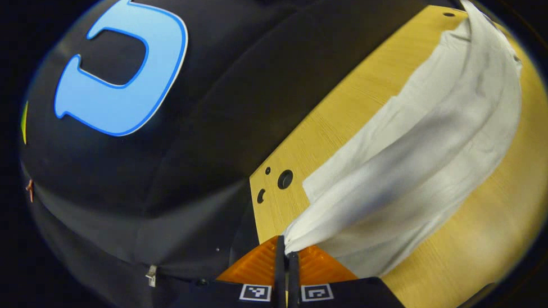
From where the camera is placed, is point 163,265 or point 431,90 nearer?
point 431,90

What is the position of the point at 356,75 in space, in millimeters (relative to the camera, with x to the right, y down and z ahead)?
(218, -243, 406)

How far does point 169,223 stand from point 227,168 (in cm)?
29.7

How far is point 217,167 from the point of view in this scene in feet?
1.575

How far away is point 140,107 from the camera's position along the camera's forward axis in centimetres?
27.5

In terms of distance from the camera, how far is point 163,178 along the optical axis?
1.372ft

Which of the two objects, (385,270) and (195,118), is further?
(195,118)

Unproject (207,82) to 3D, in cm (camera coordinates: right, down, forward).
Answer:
(-13.2, -15.7, 30.9)

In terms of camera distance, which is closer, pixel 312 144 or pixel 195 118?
pixel 195 118

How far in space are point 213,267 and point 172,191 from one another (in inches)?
13.57

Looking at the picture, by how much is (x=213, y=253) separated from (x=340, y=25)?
0.853 m

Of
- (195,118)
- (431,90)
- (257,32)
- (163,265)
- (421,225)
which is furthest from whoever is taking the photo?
(163,265)

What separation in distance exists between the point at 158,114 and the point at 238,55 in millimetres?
207

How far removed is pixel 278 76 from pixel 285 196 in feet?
1.004

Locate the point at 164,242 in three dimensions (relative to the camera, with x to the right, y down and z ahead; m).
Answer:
(-0.374, 0.331, 0.453)

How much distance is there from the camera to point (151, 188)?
1.376 ft

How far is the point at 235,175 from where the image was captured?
53.7 cm

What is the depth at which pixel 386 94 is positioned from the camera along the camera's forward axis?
305 millimetres

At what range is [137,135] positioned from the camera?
313 millimetres

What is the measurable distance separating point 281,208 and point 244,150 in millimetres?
200

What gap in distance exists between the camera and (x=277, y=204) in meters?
0.410

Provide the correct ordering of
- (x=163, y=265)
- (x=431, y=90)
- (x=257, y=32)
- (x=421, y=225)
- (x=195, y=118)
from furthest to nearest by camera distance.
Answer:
(x=163, y=265), (x=195, y=118), (x=257, y=32), (x=431, y=90), (x=421, y=225)

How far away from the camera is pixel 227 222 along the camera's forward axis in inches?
22.20
